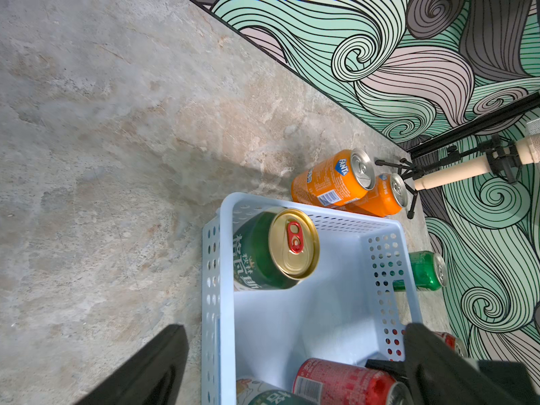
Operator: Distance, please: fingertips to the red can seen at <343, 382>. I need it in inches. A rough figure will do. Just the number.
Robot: 7
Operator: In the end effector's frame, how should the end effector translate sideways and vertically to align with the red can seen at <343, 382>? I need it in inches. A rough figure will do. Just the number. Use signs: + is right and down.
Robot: (2, 6)
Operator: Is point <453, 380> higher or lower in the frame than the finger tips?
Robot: lower
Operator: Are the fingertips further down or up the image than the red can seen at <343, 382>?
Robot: up
